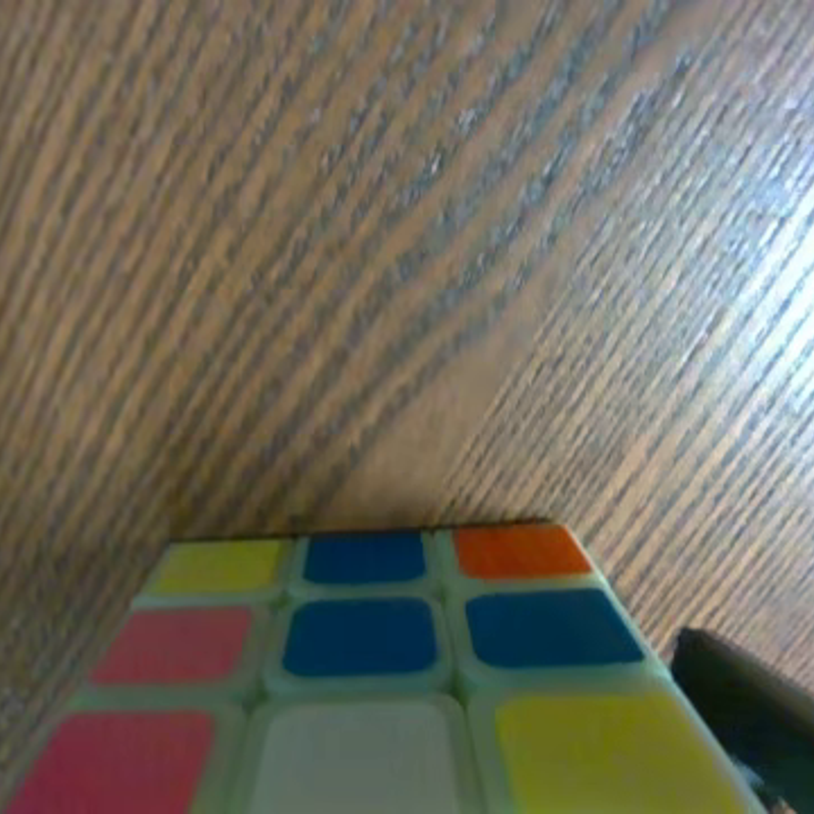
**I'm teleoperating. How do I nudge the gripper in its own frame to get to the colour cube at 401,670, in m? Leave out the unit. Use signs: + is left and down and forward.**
[-0.009, -0.019, -0.018]

